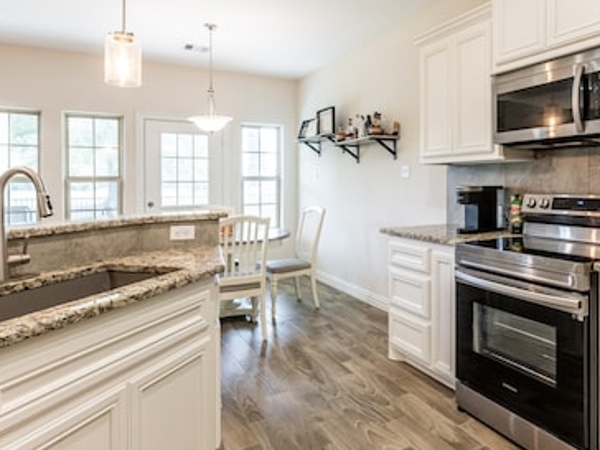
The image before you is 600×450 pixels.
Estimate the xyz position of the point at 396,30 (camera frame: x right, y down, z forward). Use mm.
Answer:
(884, -1758, 3877)

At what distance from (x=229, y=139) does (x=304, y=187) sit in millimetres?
1107

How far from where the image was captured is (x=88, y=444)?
1.42 meters

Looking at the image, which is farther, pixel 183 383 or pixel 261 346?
pixel 261 346

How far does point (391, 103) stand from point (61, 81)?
3.52 m

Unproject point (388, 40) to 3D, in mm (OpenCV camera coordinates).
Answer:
(835, -1718, 4007)

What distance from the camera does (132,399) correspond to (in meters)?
1.55

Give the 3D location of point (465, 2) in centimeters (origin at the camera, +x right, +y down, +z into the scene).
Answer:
(122, -164, 306)

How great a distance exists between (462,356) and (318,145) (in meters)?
3.62

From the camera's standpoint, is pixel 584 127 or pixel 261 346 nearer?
pixel 584 127

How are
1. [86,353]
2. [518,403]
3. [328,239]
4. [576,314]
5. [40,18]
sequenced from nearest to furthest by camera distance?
[86,353] → [576,314] → [518,403] → [40,18] → [328,239]

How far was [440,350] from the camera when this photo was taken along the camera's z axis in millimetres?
2629

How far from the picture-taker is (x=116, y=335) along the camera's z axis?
4.84 ft

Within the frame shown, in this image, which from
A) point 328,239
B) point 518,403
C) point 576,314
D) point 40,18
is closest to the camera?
point 576,314

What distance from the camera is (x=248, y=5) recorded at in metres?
3.65

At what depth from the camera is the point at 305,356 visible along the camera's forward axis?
10.7 feet

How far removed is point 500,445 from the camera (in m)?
2.06

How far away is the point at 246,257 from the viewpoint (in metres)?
3.75

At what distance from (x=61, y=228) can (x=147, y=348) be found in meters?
0.69

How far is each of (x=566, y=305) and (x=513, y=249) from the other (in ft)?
1.38

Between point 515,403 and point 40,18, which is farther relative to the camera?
point 40,18

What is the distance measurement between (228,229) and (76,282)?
199cm

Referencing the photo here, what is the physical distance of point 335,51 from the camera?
4.76m
